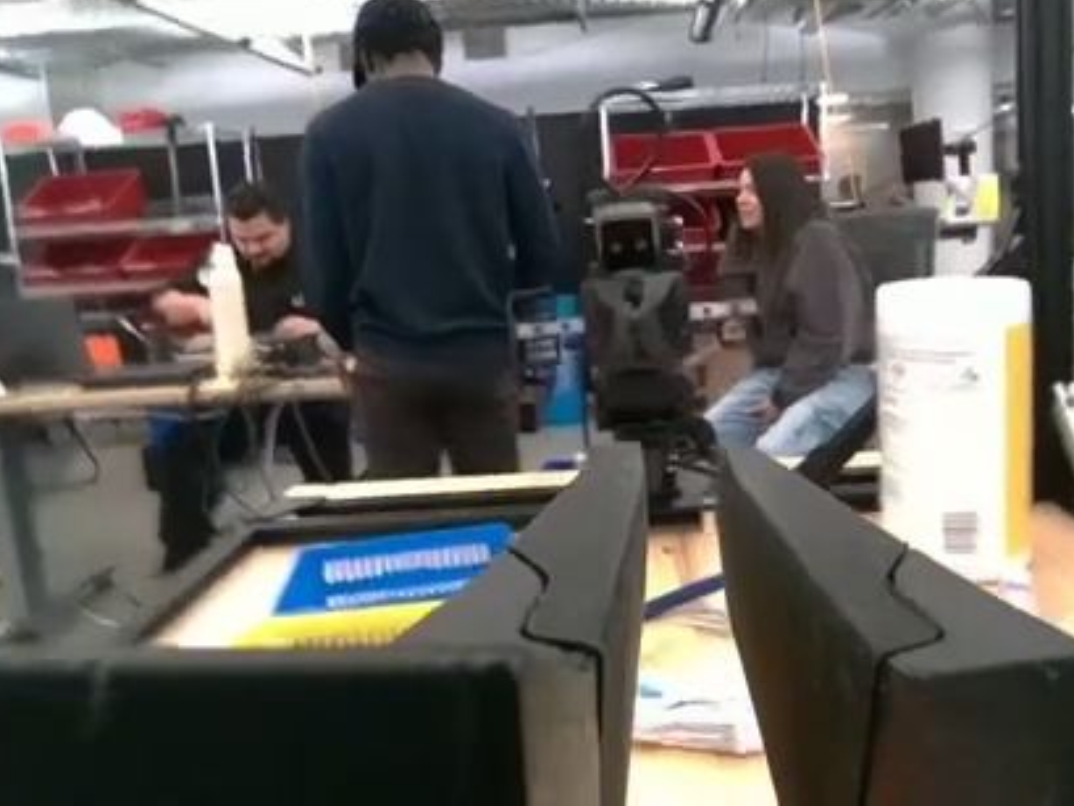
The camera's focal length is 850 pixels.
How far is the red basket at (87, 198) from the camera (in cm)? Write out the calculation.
Physical span ≈ 52.4 cm
Opposite edges: (21, 201), (144, 194)
Span in the image = √((144 - 21)² + (201 - 194)²) = 123 px
Depth = focal length × physical span / span in the image = 850 × 52.4 / 123 = 362.1 cm
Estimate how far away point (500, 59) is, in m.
4.713
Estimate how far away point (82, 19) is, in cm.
452.3
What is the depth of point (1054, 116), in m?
0.693
